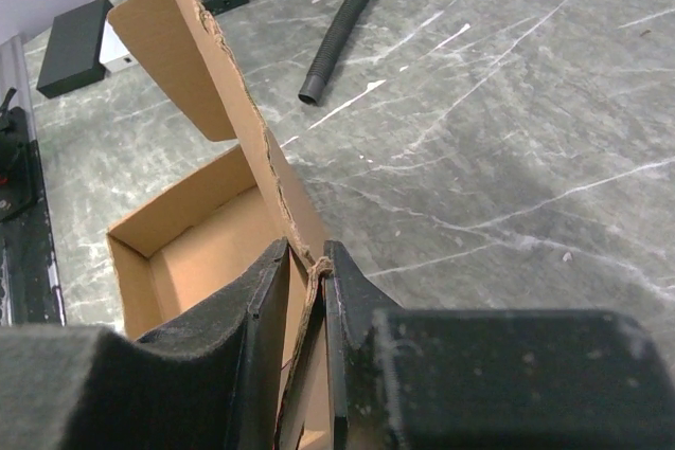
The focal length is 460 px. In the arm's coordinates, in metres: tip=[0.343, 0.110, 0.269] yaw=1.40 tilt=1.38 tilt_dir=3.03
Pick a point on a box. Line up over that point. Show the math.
Box: pixel (187, 243)
Going straight down, the gripper lands at: (413, 367)
Offset right in the image ≈ -0.227 m
Offset up in the image ≈ 0.132 m
Image right, in the arm's axes = (cos(yaw), sin(yaw)) = (cos(1.40), sin(1.40)) = (0.170, 0.985)
Image up, in the arm's axes = (-sin(yaw), cos(yaw)) = (-0.985, 0.170)
Move = offset right * image right + offset up * image up = -0.227 * (0.170, 0.985) + 0.132 * (-0.985, 0.170) = (-0.169, -0.201) m
New position = tip + move = (0.343, 0.110) + (-0.169, -0.201) = (0.174, -0.091) m
Length of the move = sqrt((-0.169)^2 + (-0.201)^2) = 0.263 m
Lined up before the move (within 0.02 m)? 0.263 >= 0.02, so no
